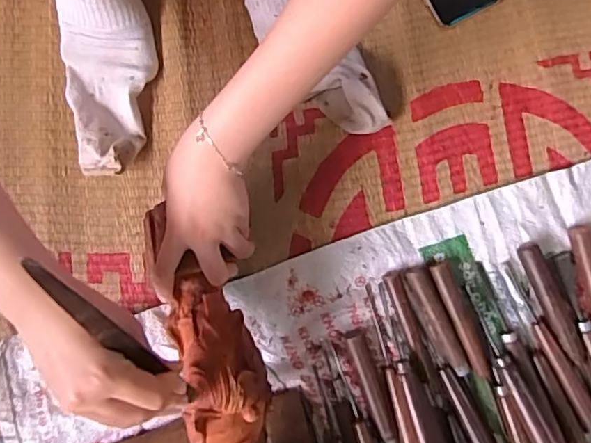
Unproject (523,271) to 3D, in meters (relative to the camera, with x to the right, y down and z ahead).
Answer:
(0.231, 0.045, 0.558)

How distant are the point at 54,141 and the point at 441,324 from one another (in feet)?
1.441

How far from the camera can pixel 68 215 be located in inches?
21.50

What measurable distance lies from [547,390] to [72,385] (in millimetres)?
434

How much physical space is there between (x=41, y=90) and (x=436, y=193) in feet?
1.433

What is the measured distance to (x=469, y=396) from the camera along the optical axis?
0.549 m

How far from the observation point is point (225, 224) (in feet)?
1.445

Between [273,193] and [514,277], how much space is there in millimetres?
261

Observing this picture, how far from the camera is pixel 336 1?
32.7 centimetres

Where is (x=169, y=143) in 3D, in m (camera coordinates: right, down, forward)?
(-0.134, -0.086, 0.547)

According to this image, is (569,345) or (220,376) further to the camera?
(569,345)

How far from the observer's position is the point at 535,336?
0.555m

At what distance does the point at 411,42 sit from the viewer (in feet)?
1.836

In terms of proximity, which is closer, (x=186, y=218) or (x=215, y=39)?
(x=186, y=218)

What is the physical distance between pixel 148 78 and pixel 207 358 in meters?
0.287

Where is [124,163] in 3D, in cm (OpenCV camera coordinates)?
(-17.4, -6.2, 52.6)

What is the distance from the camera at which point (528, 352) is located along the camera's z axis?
553 millimetres

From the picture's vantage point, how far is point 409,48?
1.838 ft

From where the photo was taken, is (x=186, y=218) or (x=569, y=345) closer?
(x=186, y=218)

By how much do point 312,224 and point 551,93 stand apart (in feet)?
0.967

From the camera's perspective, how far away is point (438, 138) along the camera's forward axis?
1.839 ft
